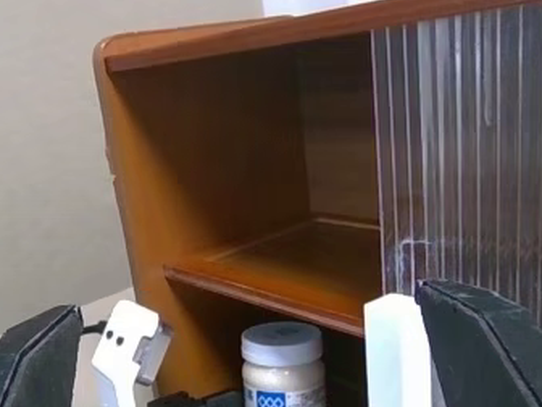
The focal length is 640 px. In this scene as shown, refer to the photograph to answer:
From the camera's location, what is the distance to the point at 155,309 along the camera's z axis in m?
0.41

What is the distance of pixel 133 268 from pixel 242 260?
72 mm

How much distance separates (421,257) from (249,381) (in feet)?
0.59

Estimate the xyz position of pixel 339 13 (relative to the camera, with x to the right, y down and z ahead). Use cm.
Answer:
(2.4, -7.0, 25.0)

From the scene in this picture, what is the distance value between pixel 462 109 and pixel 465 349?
16.3 cm

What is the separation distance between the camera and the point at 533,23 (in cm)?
22.2

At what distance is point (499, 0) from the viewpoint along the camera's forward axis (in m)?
0.21

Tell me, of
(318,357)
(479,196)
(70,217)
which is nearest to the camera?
(479,196)

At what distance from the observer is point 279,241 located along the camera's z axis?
458mm

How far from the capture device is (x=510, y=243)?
0.24 metres

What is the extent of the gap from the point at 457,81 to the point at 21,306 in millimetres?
683

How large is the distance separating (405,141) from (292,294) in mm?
119

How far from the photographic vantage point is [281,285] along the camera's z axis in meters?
0.36

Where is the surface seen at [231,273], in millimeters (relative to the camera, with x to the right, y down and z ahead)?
(-24, 43, 385)

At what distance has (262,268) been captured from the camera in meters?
0.39

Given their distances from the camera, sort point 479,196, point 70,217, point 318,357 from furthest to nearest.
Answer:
point 70,217, point 318,357, point 479,196

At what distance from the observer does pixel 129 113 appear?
39.8 centimetres

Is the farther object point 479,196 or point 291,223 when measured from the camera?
point 291,223

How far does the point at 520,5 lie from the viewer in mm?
211

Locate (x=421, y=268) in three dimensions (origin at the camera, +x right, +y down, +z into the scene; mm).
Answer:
(58, 26, 259)

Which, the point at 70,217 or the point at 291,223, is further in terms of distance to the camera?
the point at 70,217

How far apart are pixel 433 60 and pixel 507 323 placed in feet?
0.55
